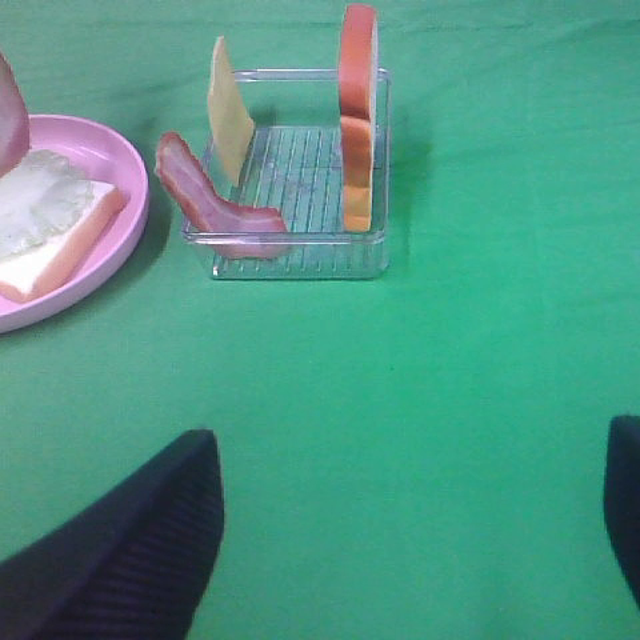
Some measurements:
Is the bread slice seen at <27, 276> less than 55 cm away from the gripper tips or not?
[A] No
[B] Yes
B
